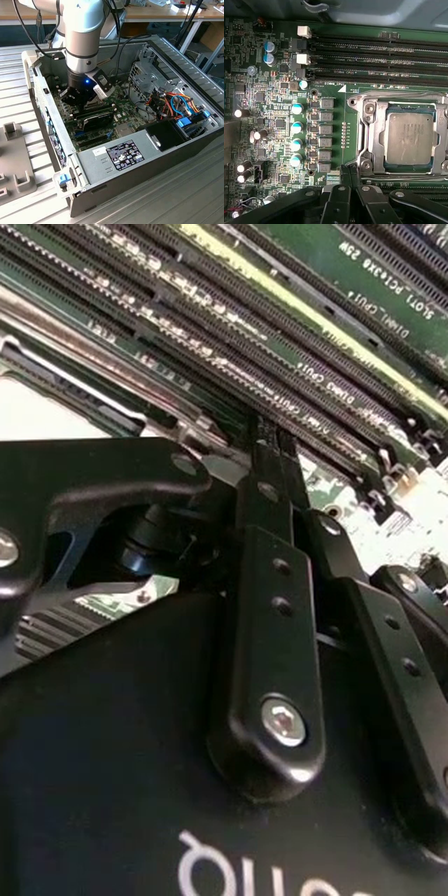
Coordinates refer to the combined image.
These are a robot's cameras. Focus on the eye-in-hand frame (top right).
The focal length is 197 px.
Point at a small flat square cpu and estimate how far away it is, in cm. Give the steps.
Pixel: (410, 138)
Opposite edges: (408, 112), (408, 164)
Apparent size = 164 - 112 = 52 px
Actual size ≈ 4.4 cm
Depth = focal length · actual size / apparent size = 197 · 4.4 / 52 = 16.7 cm
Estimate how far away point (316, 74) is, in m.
0.158
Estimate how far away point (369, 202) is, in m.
0.097
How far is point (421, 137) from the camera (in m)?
0.162
